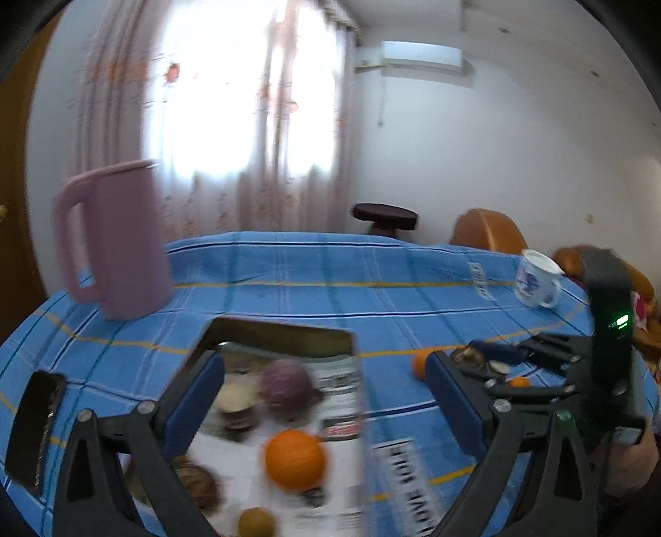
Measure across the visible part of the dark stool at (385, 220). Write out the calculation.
Actual size: about 57.3 cm
Endpoints: (351, 215), (417, 225)
Apparent size = sqrt((417 - 351)^2 + (225 - 215)^2) = 67 px
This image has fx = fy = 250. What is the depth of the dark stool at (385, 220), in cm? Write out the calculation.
Depth = focal length * actual size / apparent size = 250 * 57.3 / 67 = 213.8 cm
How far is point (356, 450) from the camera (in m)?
0.165
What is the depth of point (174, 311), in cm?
31.2
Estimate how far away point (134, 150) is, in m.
0.625
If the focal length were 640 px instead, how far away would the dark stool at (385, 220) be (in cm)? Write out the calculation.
Depth = focal length * actual size / apparent size = 640 * 57.3 / 67 = 547.3 cm
